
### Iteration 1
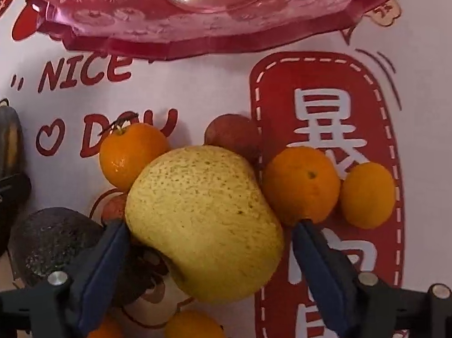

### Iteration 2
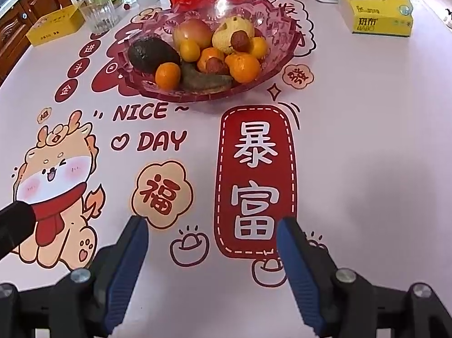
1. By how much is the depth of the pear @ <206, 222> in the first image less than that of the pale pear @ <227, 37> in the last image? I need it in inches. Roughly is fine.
12
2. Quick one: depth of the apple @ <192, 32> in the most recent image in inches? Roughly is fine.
16
